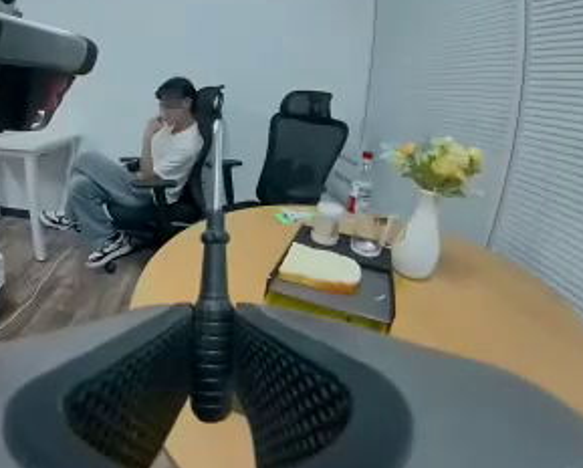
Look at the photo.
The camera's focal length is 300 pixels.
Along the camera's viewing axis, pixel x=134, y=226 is 1.63 m out.
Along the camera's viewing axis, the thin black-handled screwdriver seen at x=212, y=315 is 0.11 m out.
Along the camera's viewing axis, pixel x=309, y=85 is 1.94 m out.
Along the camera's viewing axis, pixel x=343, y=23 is 1.81 m out.
